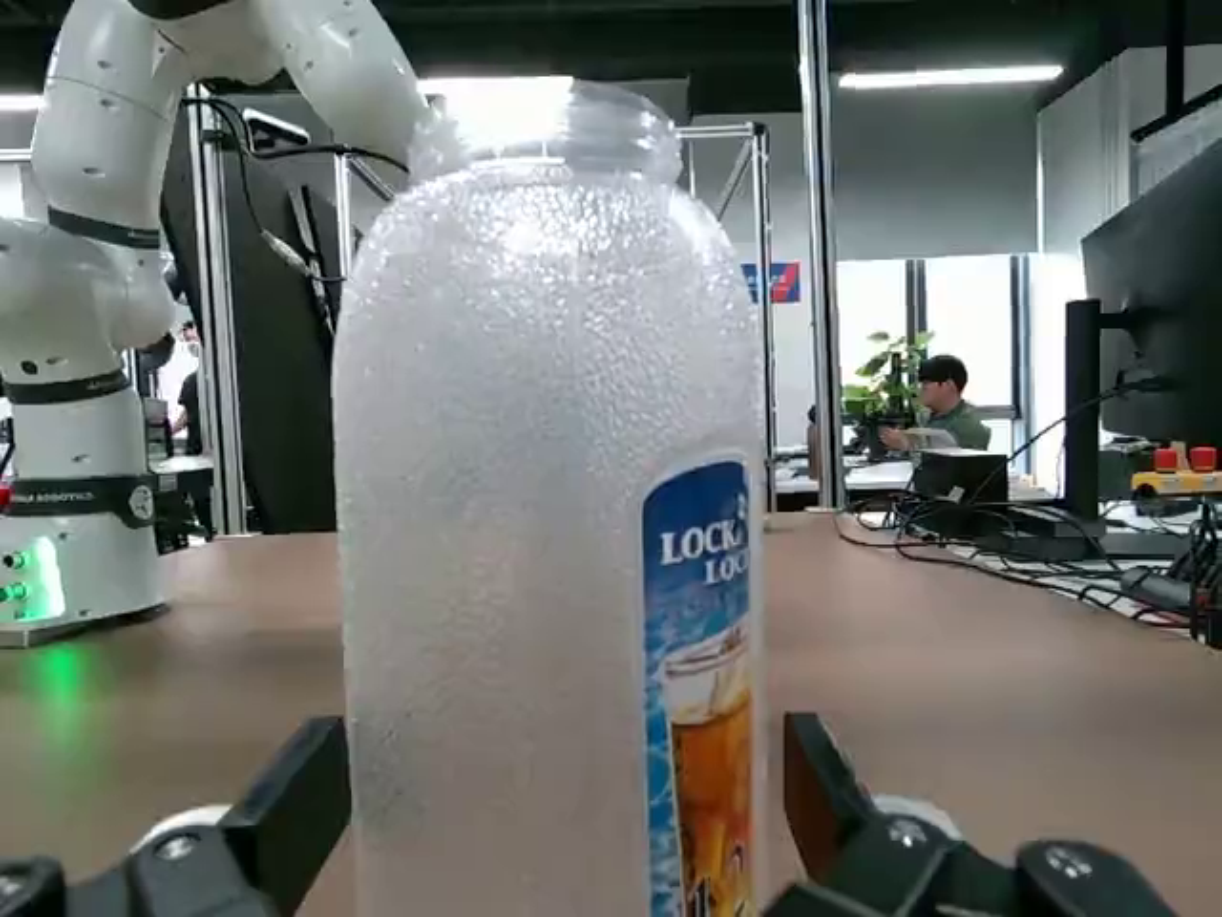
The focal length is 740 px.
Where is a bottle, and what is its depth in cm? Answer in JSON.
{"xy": [548, 362], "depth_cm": 11.8}
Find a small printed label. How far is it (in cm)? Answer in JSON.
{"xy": [697, 514], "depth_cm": 12.6}
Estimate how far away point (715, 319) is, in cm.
13.2
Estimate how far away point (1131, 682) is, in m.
0.482
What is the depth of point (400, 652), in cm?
12.8
